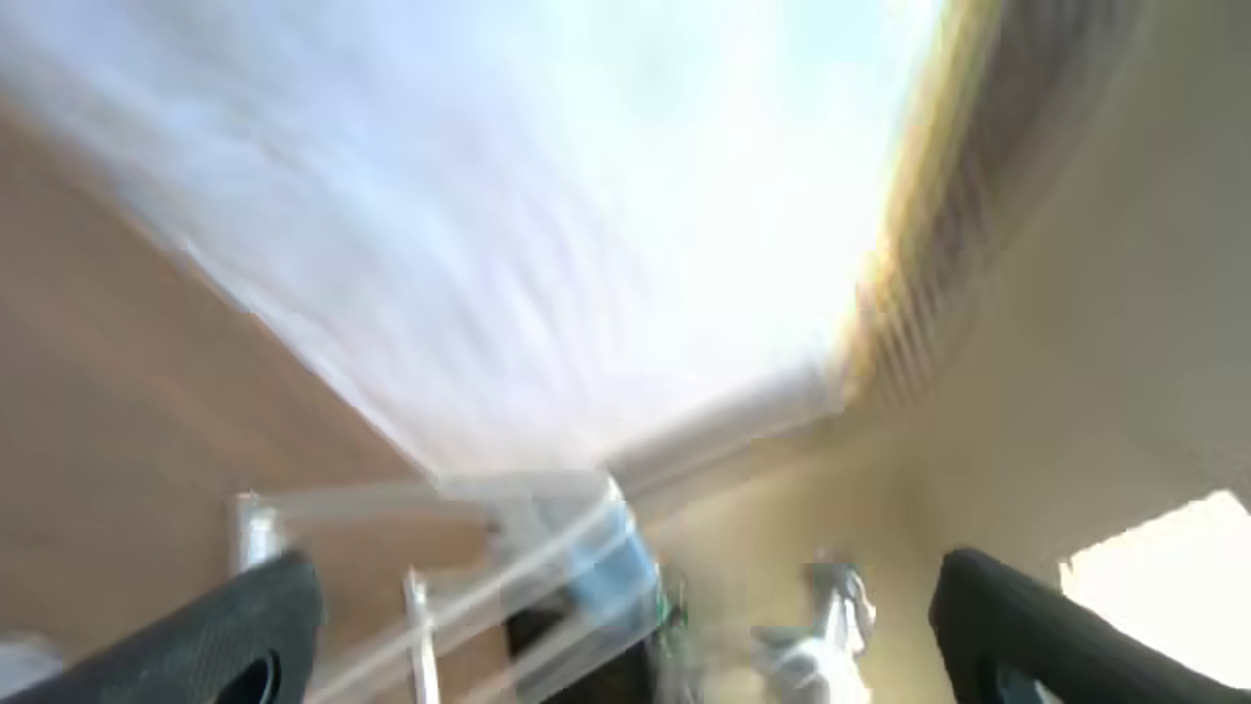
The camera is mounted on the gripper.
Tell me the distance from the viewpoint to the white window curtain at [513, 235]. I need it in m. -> Approximately 0.615m
